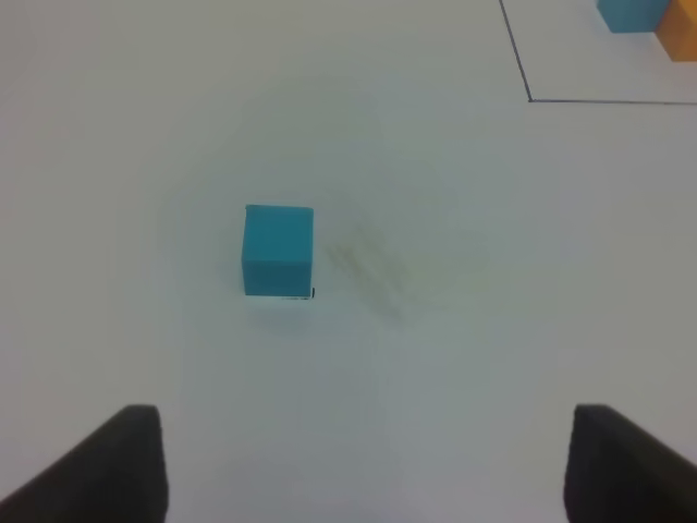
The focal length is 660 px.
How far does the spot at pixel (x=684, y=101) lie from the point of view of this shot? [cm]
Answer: 52.6 cm, roughly.
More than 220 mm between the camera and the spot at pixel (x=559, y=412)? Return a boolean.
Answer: true
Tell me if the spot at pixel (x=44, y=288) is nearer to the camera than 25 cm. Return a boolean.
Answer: false
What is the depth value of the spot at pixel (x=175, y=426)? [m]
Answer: It's roughly 0.362 m from the lens.
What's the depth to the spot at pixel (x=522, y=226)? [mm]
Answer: About 448 mm from the camera.
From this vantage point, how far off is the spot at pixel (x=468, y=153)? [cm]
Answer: I'd say 48.3 cm.
